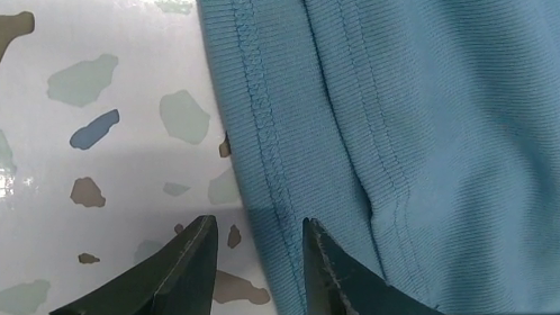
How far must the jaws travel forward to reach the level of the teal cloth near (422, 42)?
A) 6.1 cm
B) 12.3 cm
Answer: A
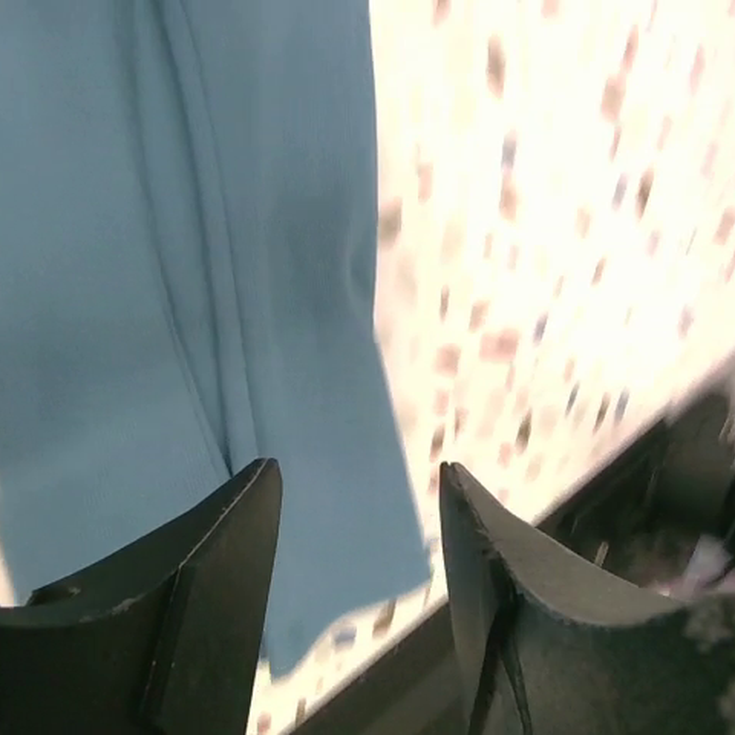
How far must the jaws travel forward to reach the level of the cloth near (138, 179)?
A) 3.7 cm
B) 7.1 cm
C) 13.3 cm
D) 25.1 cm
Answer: C
